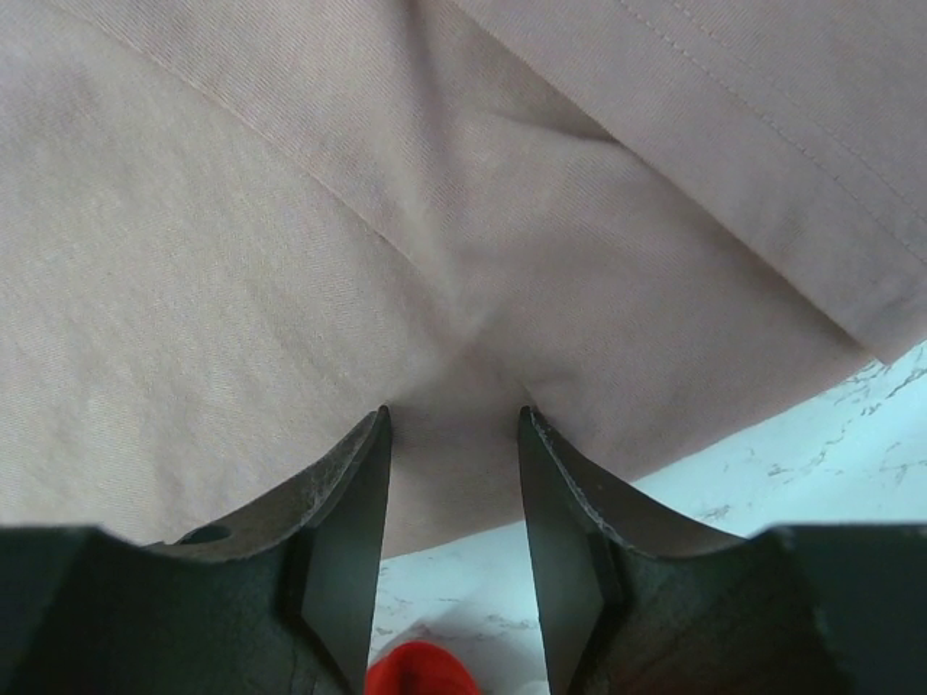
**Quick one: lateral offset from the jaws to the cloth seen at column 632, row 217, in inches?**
1.7 in right.

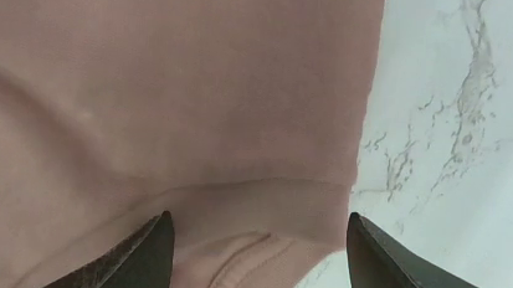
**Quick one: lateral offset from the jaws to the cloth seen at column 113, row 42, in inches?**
1.5 in left.

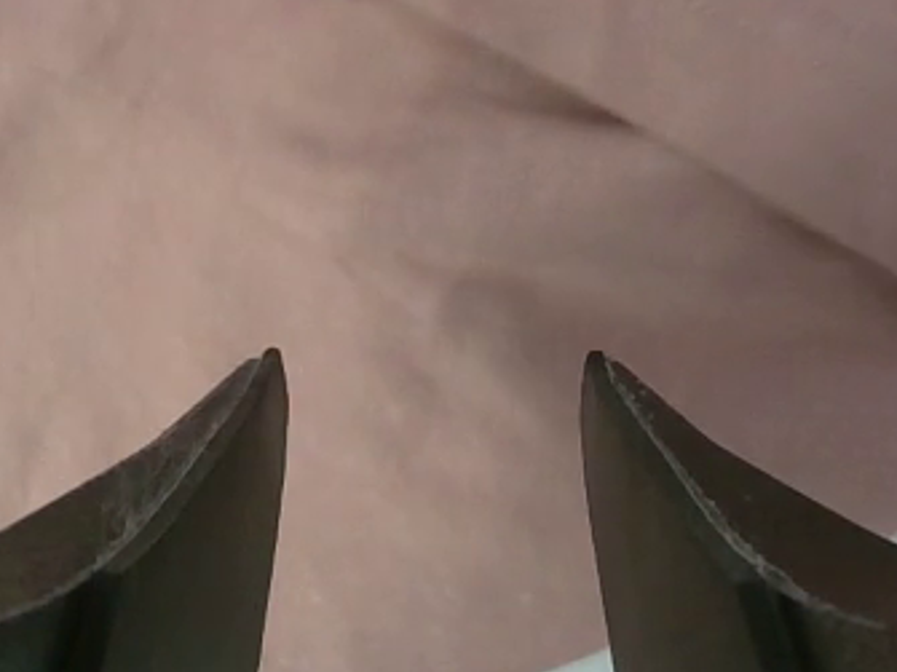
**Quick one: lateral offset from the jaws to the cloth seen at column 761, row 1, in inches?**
1.9 in right.

